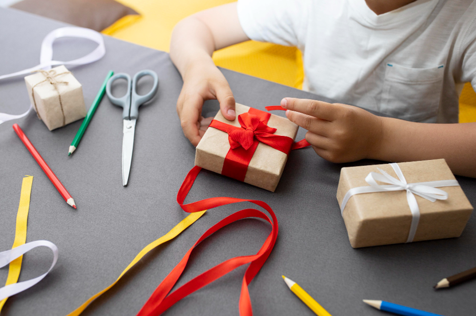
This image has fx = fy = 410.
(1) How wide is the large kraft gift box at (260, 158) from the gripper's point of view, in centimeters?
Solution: 8.4 cm.
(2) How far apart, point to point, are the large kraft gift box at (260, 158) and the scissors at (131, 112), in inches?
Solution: 6.2 in.
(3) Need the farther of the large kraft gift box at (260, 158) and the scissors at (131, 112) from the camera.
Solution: The scissors.
